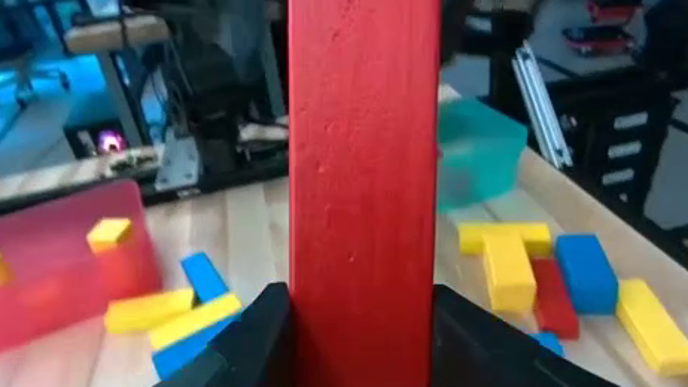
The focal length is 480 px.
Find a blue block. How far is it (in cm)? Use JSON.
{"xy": [588, 274], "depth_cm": 35.0}
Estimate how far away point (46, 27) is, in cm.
357.8
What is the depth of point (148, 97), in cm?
192.9
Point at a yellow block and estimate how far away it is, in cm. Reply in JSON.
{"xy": [672, 356], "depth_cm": 30.0}
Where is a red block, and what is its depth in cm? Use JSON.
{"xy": [364, 9], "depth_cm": 9.0}
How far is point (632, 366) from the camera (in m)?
0.315
